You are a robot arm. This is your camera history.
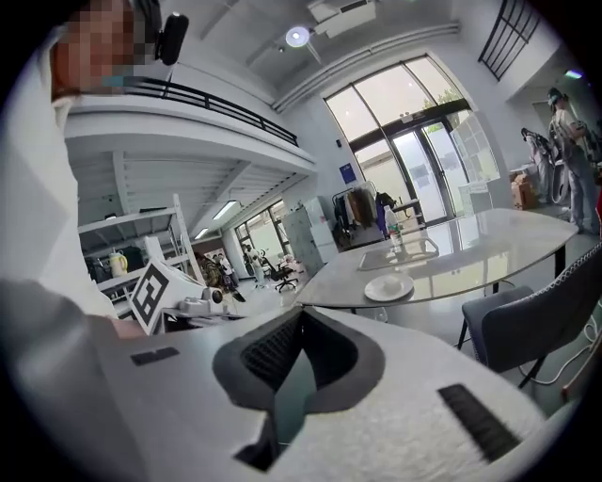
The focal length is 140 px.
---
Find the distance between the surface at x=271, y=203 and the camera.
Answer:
~4.86 m
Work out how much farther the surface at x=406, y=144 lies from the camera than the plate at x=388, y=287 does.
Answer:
~2.28 m
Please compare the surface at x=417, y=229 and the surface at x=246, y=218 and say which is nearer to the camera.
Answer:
the surface at x=417, y=229
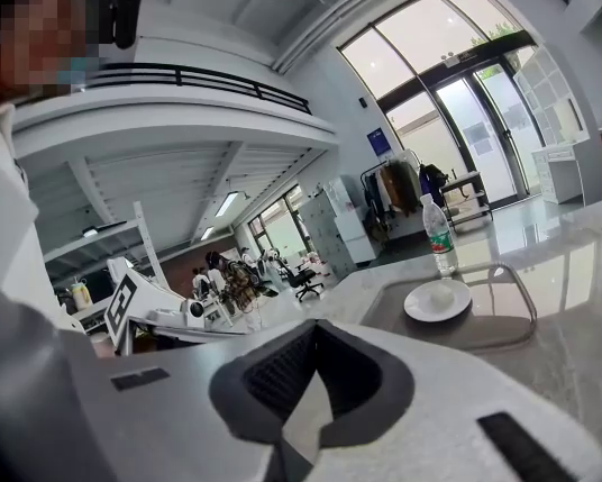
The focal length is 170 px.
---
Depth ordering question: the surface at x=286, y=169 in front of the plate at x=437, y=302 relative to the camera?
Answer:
no
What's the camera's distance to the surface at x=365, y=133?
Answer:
~2.73 m
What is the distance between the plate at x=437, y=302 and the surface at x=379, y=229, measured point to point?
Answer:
~2.60 m
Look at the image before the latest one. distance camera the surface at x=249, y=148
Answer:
~1.90 m
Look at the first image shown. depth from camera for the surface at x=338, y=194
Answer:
~3.46 m
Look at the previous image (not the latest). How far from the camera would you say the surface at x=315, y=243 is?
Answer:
~3.62 m
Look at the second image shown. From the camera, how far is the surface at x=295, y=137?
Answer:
~2.41 m
